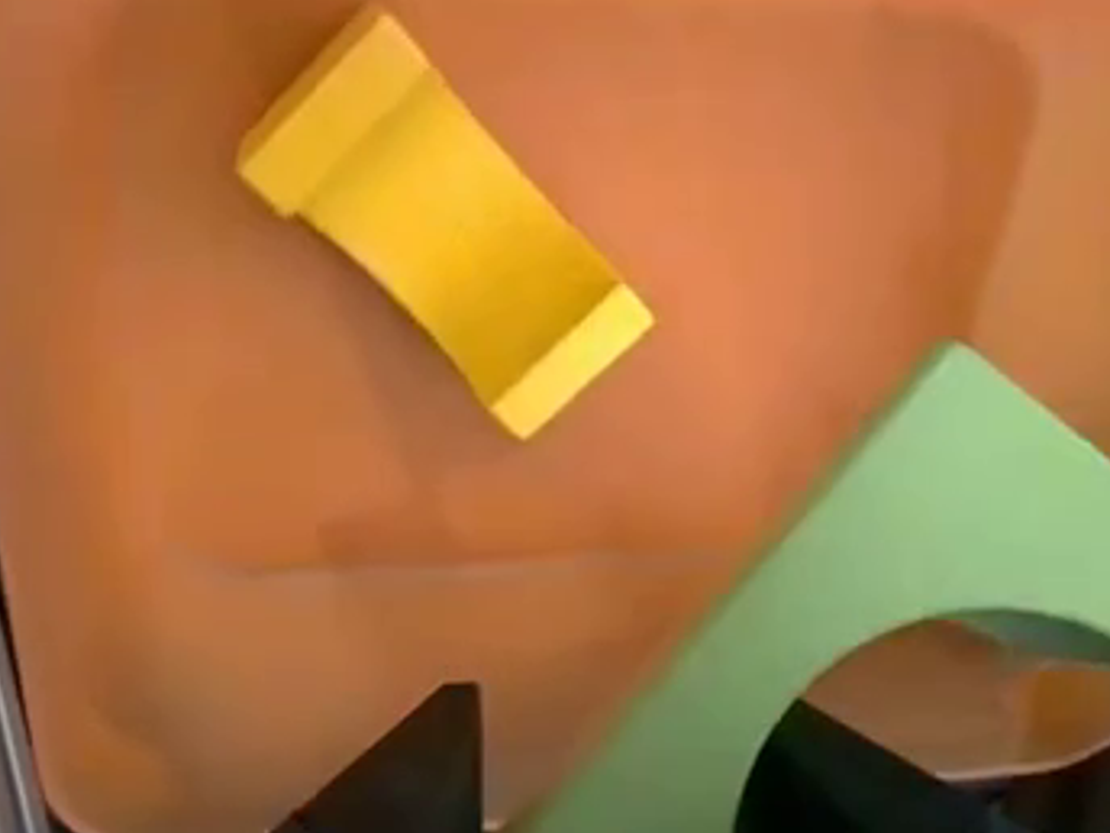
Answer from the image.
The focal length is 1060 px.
Q: How long is the yellow block at pixel column 369, row 156 from one end to the other? A rough figure will do. Reply in plain English.
A: 60 millimetres or so.
Q: From this photo, how wide is the yellow block at pixel column 369, row 156? A rough figure will do. Reply in plain English.
A: 27 millimetres wide.
Q: Which object, the yellow block at pixel column 369, row 156 or the pale green arch block at pixel column 979, row 524, has more distance to the camera? Reply in plain English.
A: Probably the yellow block.
